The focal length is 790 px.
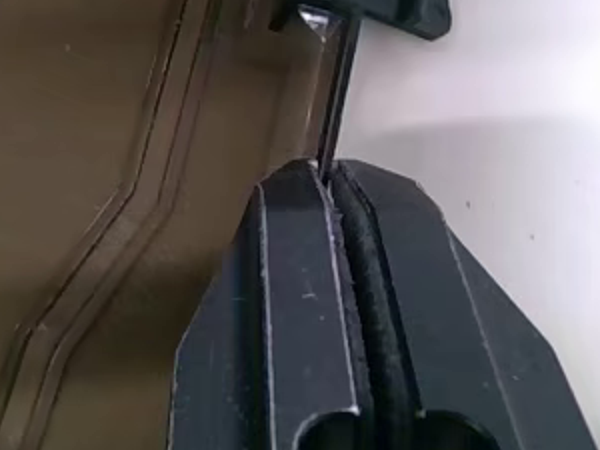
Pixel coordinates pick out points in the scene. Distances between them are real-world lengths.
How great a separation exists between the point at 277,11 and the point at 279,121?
0.016 m

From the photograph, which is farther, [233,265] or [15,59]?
[15,59]

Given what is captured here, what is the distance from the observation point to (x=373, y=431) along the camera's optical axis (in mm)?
63

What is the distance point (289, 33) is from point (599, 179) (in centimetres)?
5.3

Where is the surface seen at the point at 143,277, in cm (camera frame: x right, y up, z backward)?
(-2.1, -0.7, -10.3)

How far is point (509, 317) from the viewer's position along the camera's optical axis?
7.0 cm

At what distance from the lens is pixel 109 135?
4.21 inches

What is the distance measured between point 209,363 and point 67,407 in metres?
0.041

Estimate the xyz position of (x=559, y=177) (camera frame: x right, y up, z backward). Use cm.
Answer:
(4.0, 0.8, -12.7)

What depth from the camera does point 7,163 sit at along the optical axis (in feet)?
0.336

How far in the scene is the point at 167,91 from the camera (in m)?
0.111

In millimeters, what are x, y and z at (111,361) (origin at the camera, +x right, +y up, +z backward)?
(-24, -17, -100)

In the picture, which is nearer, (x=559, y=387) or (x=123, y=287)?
(x=559, y=387)

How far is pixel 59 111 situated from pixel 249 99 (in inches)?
1.07

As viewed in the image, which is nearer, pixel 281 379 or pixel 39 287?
pixel 281 379

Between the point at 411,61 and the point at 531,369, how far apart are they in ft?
0.245

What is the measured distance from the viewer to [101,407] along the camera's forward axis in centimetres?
9.9

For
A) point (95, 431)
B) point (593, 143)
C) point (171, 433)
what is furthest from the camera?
point (593, 143)

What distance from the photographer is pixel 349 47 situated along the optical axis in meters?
0.106

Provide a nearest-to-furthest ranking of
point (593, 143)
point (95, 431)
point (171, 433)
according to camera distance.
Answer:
point (171, 433)
point (95, 431)
point (593, 143)

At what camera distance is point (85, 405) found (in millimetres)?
98

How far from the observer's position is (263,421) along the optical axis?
60mm

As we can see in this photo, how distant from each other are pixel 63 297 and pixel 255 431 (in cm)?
4.9
